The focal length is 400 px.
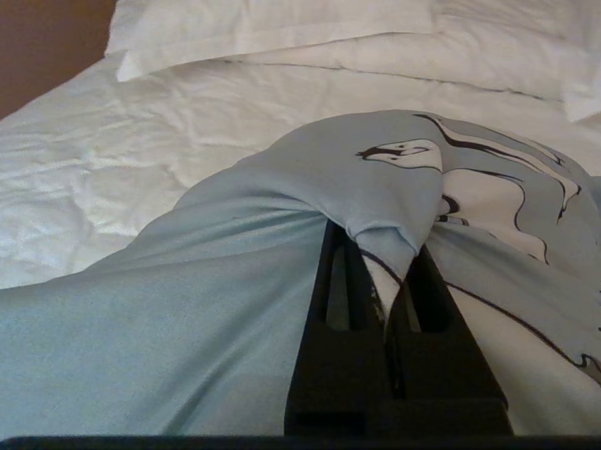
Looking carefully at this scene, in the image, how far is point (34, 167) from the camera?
0.891 meters

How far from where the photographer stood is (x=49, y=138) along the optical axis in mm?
959

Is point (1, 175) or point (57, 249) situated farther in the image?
point (1, 175)

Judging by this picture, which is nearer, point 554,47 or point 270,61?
point 554,47

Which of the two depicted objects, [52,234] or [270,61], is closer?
[52,234]

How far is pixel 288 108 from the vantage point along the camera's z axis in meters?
0.952

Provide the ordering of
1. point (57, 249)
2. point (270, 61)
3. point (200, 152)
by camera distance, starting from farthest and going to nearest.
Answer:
point (270, 61), point (200, 152), point (57, 249)

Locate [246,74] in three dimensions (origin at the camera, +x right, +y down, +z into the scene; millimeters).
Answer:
(-138, -397, 1075)

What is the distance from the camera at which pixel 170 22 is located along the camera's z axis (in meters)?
0.967

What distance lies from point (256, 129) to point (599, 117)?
741 millimetres

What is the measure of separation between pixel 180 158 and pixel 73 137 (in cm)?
28.0

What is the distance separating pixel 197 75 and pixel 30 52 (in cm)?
115.1

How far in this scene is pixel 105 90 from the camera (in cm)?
108.3

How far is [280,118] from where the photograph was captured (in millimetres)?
928

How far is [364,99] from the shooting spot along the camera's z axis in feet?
3.096

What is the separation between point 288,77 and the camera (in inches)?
41.00

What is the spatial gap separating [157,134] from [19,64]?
130.5 cm

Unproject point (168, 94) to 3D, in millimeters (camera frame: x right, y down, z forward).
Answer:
(-327, -328, 1043)

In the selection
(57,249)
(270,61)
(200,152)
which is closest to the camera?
(57,249)

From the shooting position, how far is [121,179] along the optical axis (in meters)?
0.837

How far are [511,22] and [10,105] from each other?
6.368 feet

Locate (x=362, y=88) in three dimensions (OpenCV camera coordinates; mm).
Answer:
(153, -335, 977)

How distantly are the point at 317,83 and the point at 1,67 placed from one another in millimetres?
1484
